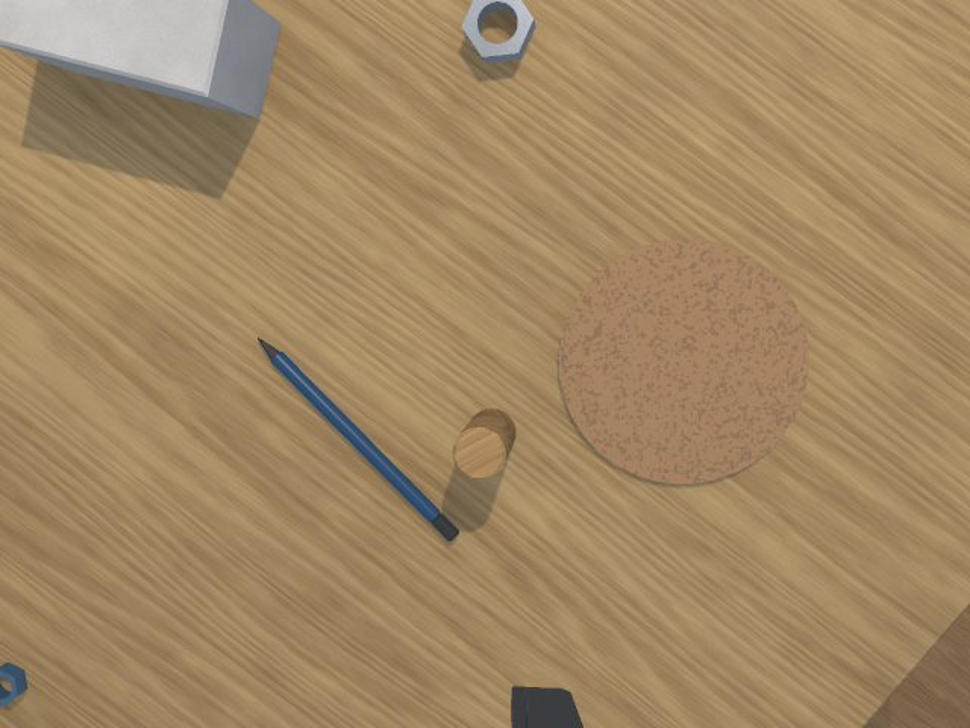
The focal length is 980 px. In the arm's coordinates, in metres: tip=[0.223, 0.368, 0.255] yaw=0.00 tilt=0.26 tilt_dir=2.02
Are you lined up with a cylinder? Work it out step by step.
Cylinder: pixel (484, 445)
Where the gripper would land: (472, 412)
Offset right in the picture ≈ 0.012 m
Offset up in the picture ≈ -0.004 m
Picture right, in the arm's axes = (cos(yaw), sin(yaw)) = (cos(0.00), sin(0.00)) = (1.000, 0.000)
Picture up, in the arm's axes = (-sin(yaw), cos(yaw)) = (0.000, 1.000)
Move = offset right × picture right + offset up × picture up = 0.012 × (1.000, 0.000) + (-0.004) × (0.000, 1.000) = (0.012, -0.004) m
New position = tip + move = (0.223, 0.368) + (0.012, -0.004) = (0.235, 0.364) m
Distance to move = √(0.012² + (-0.004)²) = 0.013 m
Lined up (within 0.02 m)? 0.013 < 0.02, so yes
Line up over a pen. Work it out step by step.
Pen: pixel (361, 442)
Where the gripper would land: (472, 412)
Offset right in the picture ≈ -0.047 m
Offset up in the picture ≈ -0.015 m
Picture right, in the arm's axes = (cos(yaw), sin(yaw)) = (cos(0.00), sin(0.00)) = (1.000, 0.000)
Picture up, in the arm's axes = (-sin(yaw), cos(yaw)) = (0.000, 1.000)
Move = offset right × picture right + offset up × picture up = -0.047 × (1.000, 0.000) + (-0.015) × (0.000, 1.000) = (-0.047, -0.015) m
New position = tip + move = (0.223, 0.368) + (-0.047, -0.015) = (0.176, 0.353) m
Distance to move = √((-0.047)² + (-0.015)²) = 0.049 m
Already lined up (within 0.02 m)? 0.049 ≥ 0.02, so no
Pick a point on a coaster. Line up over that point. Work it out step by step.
Coaster: pixel (684, 361)
Where the gripper would land: (472, 412)
Offset right in the picture ≈ 0.090 m
Offset up in the picture ≈ 0.028 m
Picture right, in the arm's axes = (cos(yaw), sin(yaw)) = (cos(0.00), sin(0.00)) = (1.000, 0.000)
Picture up, in the arm's axes = (-sin(yaw), cos(yaw)) = (0.000, 1.000)
Move = offset right × picture right + offset up × picture up = 0.090 × (1.000, 0.000) + 0.028 × (0.000, 1.000) = (0.090, 0.028) m
New position = tip + move = (0.223, 0.368) + (0.090, 0.028) = (0.313, 0.396) m
Distance to move = √(0.090² + 0.028²) = 0.094 m
Already lined up (within 0.02 m)? 0.094 ≥ 0.02, so no
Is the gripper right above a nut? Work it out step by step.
Nut: pixel (506, 47)
Where the gripper would land: (472, 412)
Offset right in the picture ≈ 0.010 m
Offset up in the picture ≈ 0.152 m
Picture right, in the arm's axes = (cos(yaw), sin(yaw)) = (cos(0.00), sin(0.00)) = (1.000, 0.000)
Picture up, in the arm's axes = (-sin(yaw), cos(yaw)) = (0.000, 1.000)
Move = offset right × picture right + offset up × picture up = 0.010 × (1.000, 0.000) + 0.152 × (0.000, 1.000) = (0.010, 0.152) m
New position = tip + move = (0.223, 0.368) + (0.010, 0.152) = (0.233, 0.520) m
Distance to move = √(0.010² + 0.152²) = 0.152 m
Lined up (within 0.02 m)? 0.152 ≥ 0.02, so no
